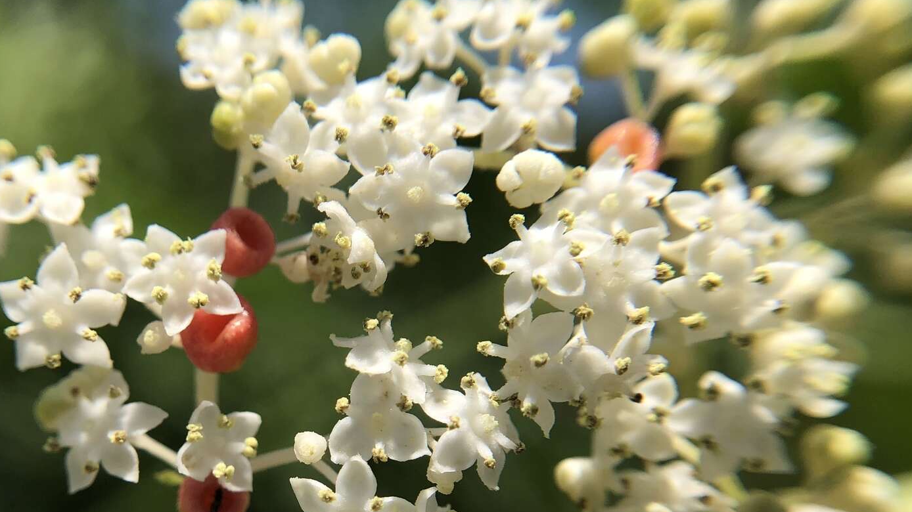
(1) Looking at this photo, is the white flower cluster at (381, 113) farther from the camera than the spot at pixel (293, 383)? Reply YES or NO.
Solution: NO
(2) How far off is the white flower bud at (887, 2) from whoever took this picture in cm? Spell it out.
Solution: five centimetres
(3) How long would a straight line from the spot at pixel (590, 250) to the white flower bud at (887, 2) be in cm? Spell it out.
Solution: two centimetres
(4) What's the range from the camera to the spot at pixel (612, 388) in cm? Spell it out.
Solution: four centimetres
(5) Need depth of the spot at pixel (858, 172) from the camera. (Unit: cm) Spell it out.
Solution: six centimetres
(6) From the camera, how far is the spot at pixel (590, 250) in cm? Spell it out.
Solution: four centimetres
